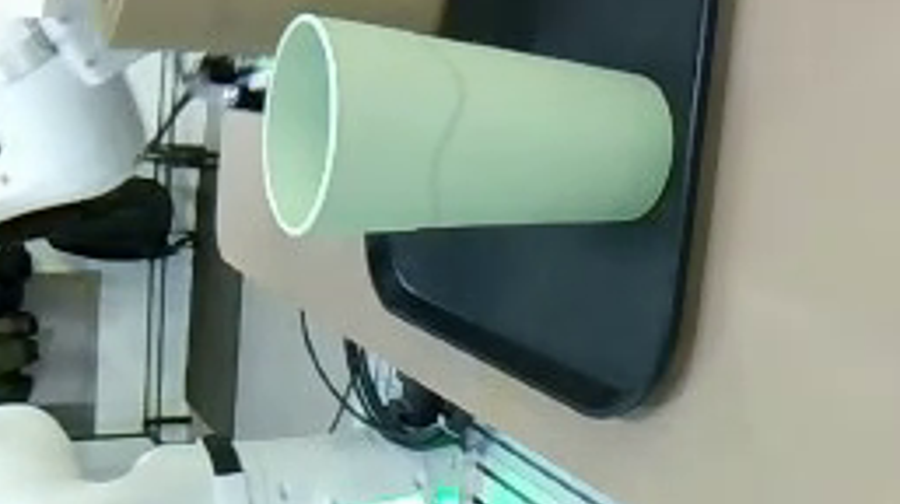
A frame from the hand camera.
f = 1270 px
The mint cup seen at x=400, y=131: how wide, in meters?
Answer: 0.073
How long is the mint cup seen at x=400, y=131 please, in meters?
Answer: 0.173
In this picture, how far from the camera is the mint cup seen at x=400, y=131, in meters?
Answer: 0.459
